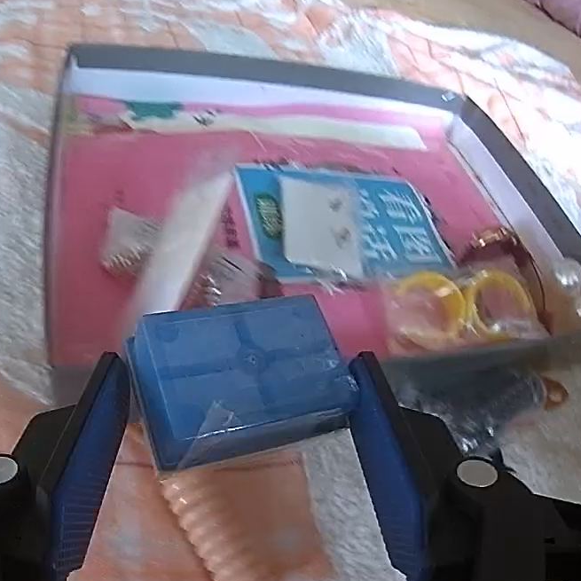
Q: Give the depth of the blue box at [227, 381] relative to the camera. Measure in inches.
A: It's about 4.1 in away.
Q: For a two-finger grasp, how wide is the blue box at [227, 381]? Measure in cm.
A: Just about 4.3 cm.
